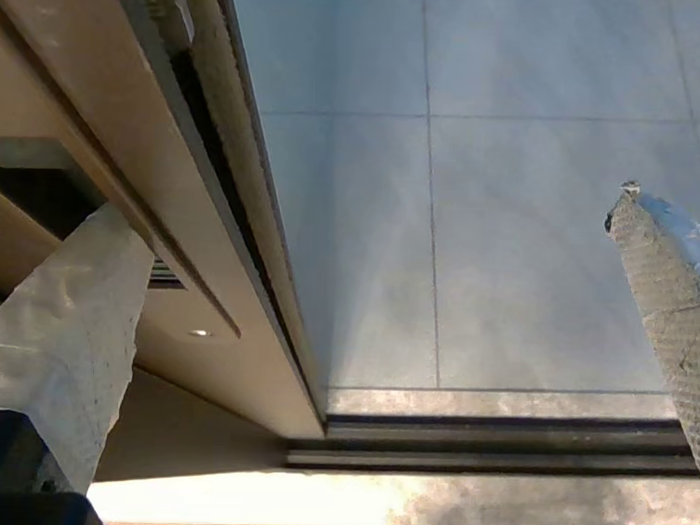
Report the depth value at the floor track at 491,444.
Approximately 1111 mm
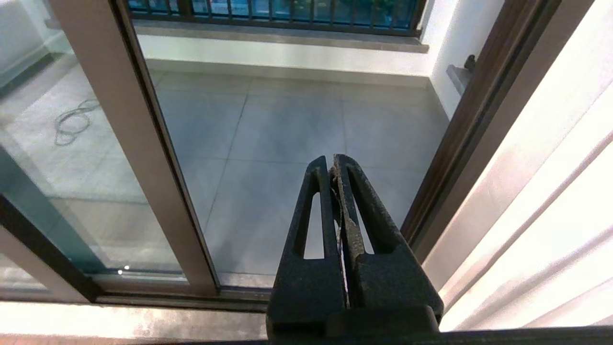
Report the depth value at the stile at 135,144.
Approximately 574 mm
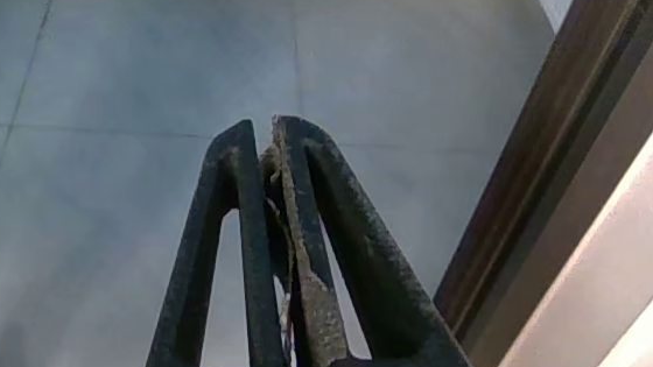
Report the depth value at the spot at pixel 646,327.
Approximately 545 mm
